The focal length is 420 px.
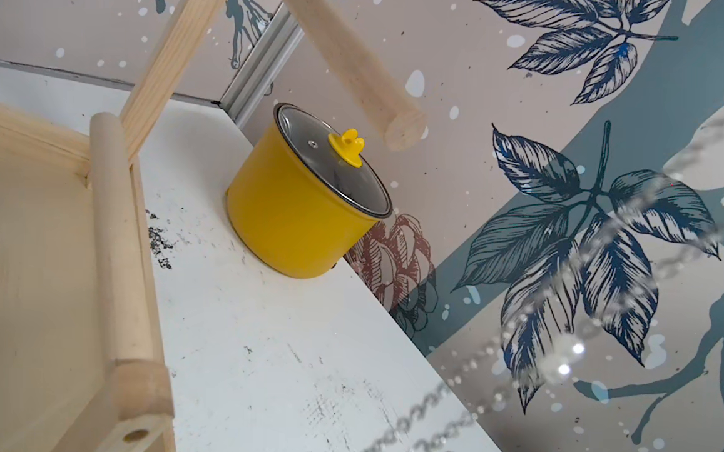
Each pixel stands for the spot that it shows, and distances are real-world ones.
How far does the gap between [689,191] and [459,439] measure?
0.375 m

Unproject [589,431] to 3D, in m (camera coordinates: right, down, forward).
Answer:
(0.307, 0.262, 0.587)

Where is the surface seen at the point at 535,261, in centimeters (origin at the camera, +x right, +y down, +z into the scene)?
(22.9, 4.5, 57.6)

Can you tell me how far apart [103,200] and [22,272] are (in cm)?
16.9

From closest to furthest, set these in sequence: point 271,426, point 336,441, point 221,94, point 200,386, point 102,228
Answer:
point 102,228 → point 200,386 → point 271,426 → point 336,441 → point 221,94

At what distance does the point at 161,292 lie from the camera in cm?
34.0

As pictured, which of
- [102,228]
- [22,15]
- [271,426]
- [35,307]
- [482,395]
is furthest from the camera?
[482,395]

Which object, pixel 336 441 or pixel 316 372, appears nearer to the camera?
pixel 336 441

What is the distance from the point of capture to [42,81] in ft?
1.350

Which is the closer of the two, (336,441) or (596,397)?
(336,441)

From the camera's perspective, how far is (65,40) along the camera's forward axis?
1.499 feet

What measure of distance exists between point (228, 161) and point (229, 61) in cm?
19.4

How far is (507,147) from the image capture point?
1.865 feet

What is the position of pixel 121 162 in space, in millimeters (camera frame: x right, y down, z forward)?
(-104, -25, 176)

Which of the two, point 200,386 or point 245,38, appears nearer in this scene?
point 200,386

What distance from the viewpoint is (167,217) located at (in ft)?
1.341

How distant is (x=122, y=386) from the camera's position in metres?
0.113

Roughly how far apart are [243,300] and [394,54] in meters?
0.404

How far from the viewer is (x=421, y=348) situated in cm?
67.1

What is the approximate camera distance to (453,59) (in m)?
0.585

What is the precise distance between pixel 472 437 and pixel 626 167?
1.177ft

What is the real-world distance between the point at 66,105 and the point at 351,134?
11.53 inches

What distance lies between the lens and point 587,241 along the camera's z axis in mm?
547
